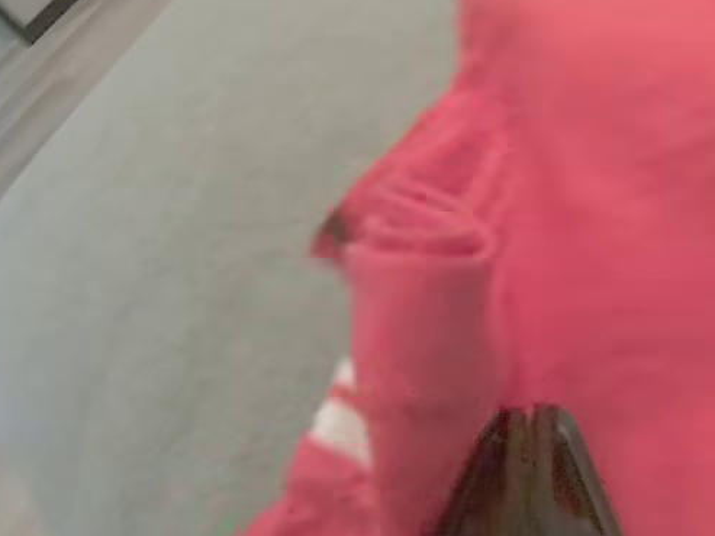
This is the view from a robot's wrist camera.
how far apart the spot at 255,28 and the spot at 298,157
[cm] roughly 11.3 cm
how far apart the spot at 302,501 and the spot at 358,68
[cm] roughly 15.9 cm
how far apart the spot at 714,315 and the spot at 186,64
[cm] roughly 30.0 cm
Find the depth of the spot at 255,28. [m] roughly 0.334 m
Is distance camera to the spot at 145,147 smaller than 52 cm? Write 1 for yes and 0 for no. 1
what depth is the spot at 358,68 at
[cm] roughly 25.2 cm
